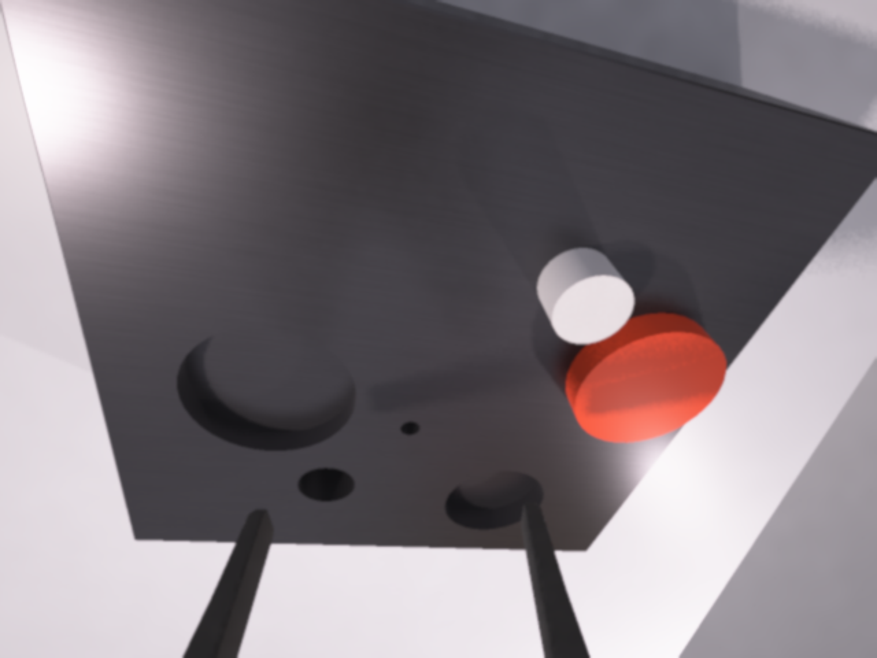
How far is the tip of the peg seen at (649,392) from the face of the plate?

0.008 m

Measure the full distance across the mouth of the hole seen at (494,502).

0.035 m

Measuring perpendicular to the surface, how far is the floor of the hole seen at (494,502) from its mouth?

0.008 m

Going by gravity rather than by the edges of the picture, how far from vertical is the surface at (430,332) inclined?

90 degrees

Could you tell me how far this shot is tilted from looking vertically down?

38 degrees

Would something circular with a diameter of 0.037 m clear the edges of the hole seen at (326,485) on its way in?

no

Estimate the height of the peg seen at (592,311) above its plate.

0.012 m

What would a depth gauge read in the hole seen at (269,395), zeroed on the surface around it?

0.007 m

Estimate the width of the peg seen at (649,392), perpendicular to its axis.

0.040 m

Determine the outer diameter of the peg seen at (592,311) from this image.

0.018 m

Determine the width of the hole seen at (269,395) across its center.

0.045 m

